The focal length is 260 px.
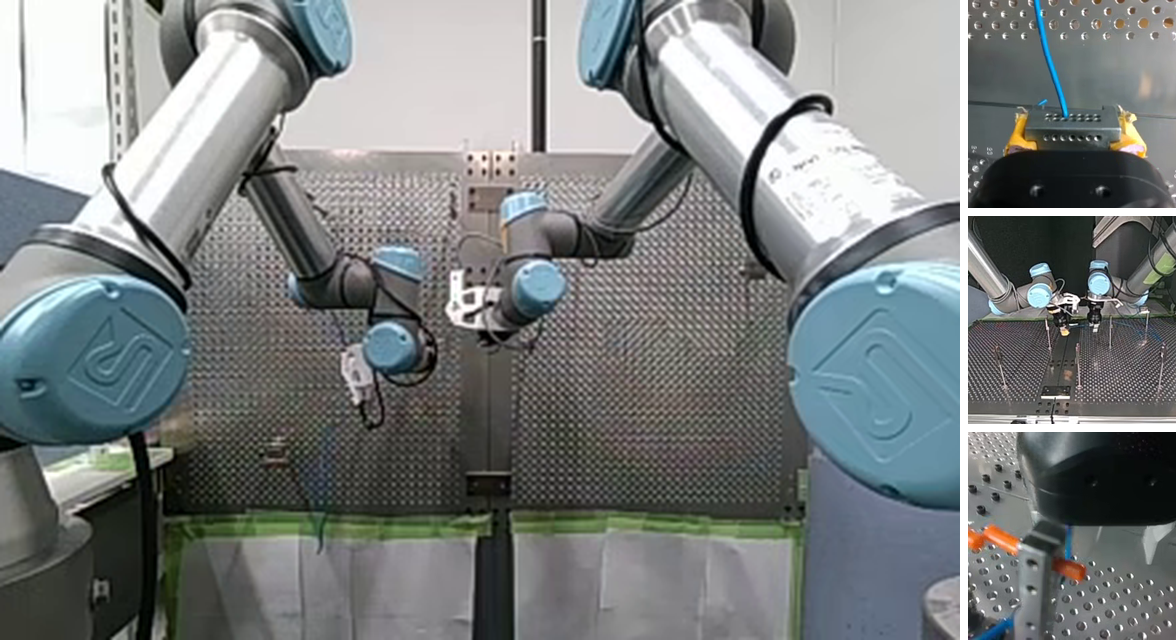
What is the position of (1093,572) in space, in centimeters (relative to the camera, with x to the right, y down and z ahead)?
(2.1, 3.5, 25.8)

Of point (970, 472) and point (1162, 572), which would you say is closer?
point (1162, 572)

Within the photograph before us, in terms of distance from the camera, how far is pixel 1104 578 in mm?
253

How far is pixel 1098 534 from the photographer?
0.980ft

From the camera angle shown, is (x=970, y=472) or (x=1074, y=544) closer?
(x=1074, y=544)

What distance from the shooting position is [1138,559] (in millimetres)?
277

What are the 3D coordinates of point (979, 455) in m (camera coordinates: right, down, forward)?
(-0.134, -0.117, 0.395)

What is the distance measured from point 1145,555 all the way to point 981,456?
27.5 cm

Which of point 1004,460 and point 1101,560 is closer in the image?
point 1101,560

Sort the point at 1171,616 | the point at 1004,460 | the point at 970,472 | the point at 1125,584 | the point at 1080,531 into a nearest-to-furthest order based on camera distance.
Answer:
1. the point at 1171,616
2. the point at 1125,584
3. the point at 1080,531
4. the point at 970,472
5. the point at 1004,460

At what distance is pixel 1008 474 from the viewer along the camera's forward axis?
0.368 meters

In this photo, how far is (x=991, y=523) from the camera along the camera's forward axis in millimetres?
292

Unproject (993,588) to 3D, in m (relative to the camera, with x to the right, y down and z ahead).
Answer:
(-0.068, 0.045, 0.231)

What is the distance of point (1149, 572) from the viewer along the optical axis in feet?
0.874

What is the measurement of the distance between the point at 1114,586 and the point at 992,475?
225 mm

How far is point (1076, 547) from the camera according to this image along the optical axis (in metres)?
0.280

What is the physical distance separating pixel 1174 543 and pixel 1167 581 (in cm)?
6.2

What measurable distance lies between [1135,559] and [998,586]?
0.141 m

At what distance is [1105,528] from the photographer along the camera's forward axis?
1.013 ft

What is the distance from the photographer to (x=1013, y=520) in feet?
0.981

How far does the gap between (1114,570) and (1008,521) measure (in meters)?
0.128

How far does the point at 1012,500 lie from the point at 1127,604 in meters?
0.187

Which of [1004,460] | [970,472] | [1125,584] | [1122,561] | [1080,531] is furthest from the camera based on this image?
[1004,460]
